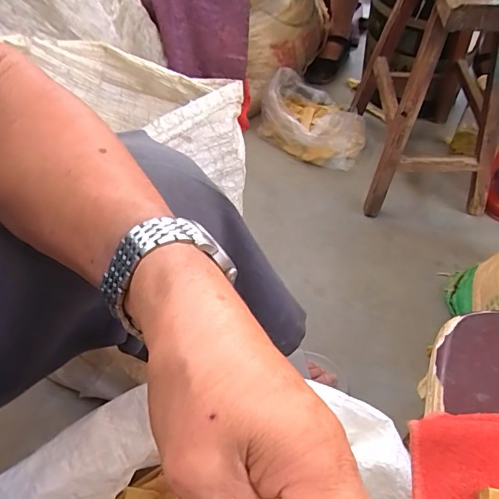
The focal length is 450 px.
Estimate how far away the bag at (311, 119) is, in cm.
106.9
